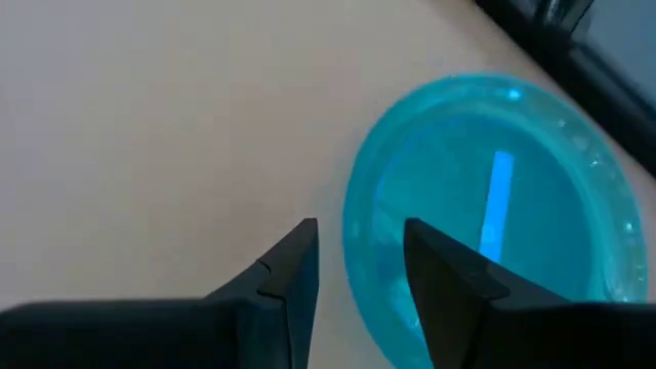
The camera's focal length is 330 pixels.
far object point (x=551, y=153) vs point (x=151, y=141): point (x=551, y=153)
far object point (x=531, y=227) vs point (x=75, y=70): point (x=531, y=227)
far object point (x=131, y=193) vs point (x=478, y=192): point (x=478, y=192)
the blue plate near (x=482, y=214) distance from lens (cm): 16.3
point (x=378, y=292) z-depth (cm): 14.3
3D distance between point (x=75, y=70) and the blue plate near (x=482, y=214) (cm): 19.7
